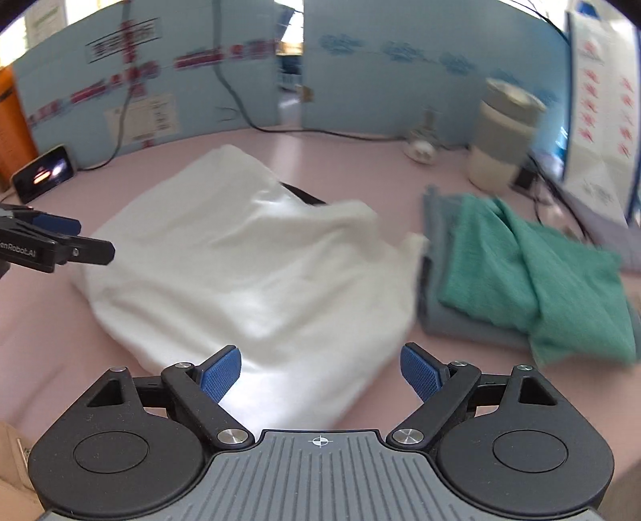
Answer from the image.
- range to pixel x=359, y=293 (inches): 9
- range to pixel x=208, y=174 (inches): 13
- pixel x=360, y=266 depth estimate (inches): 10
- straight-line distance pixel x=298, y=232 to pixel x=326, y=136 (inches): 10
- pixel x=223, y=330 observed depth (inches): 9
